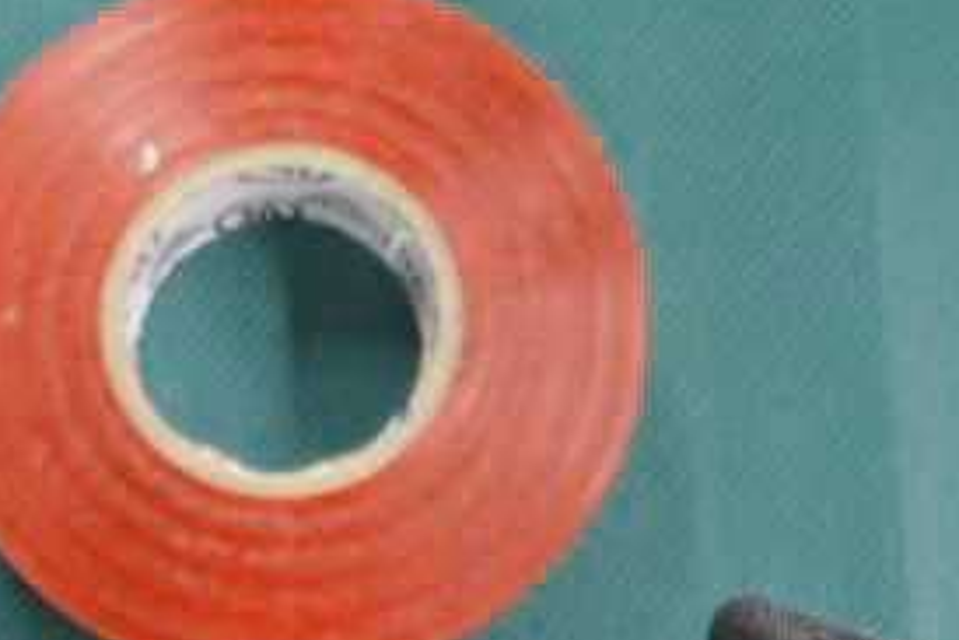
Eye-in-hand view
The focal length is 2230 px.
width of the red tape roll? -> ~7.3 centimeters
